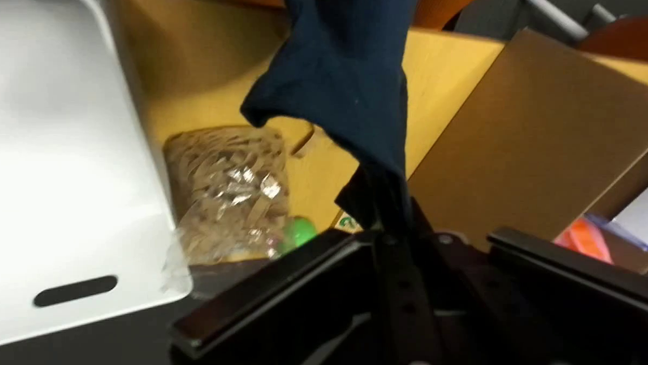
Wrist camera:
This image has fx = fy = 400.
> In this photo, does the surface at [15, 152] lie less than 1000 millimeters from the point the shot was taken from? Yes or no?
yes
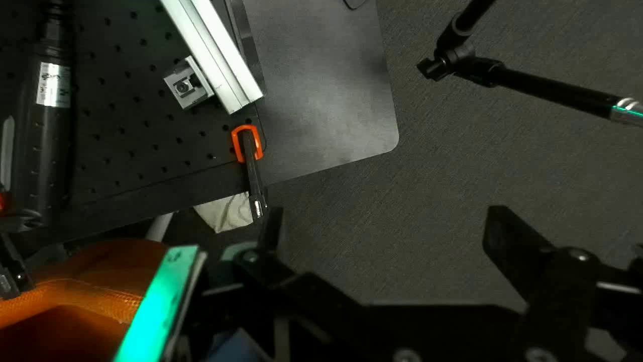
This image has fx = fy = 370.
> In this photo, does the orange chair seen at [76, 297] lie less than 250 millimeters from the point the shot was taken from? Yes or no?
no
